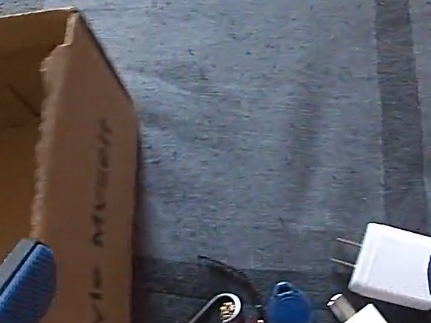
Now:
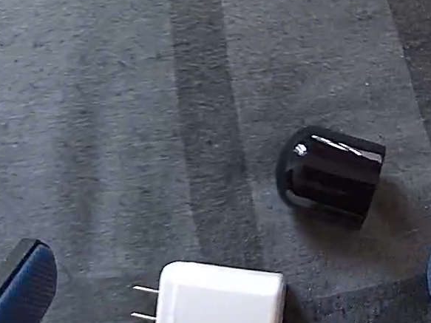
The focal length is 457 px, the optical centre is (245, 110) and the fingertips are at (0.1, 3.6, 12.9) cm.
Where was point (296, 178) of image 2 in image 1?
out of view
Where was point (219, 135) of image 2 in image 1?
[409, 142]
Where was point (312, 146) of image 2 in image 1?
out of view
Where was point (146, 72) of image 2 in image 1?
[359, 86]
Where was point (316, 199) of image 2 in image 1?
out of view
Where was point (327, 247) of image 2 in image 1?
out of view
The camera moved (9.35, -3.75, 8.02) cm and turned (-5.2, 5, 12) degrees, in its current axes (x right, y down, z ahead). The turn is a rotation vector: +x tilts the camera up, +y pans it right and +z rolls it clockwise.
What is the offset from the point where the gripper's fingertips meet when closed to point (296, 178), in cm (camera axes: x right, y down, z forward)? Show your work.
In image 1: out of view, so can't triangulate
Depth by eye: about 18.2 cm
Right of the camera = (x - centre x) * depth / focal length = (296 - 245) * 18.2 / 457 = 2.0 cm
Down from the camera = (y - centre y) * depth / focal length = (178 - 110) * 18.2 / 457 = 2.7 cm
From the fingertips = (right, down, depth) - fingertips = (2.0, 2.7, 18.2) - (0.1, 3.6, 12.9) = (1.9, -0.9, 5.3) cm
Is that point where the fingertips would close? no
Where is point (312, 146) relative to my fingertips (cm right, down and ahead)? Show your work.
In image 1: out of view, so can't triangulate
Depth by eye: about 18.2 cm
Right of the camera = (x - centre x) * depth / focal length = (312 - 245) * 18.2 / 457 = 2.7 cm
Down from the camera = (y - centre y) * depth / focal length = (146 - 110) * 18.2 / 457 = 1.4 cm
From the fingertips = (right, down, depth) - fingertips = (2.7, 1.4, 18.2) - (0.1, 3.6, 12.9) = (2.6, -2.2, 5.3) cm
Is that point where the fingertips would close? no
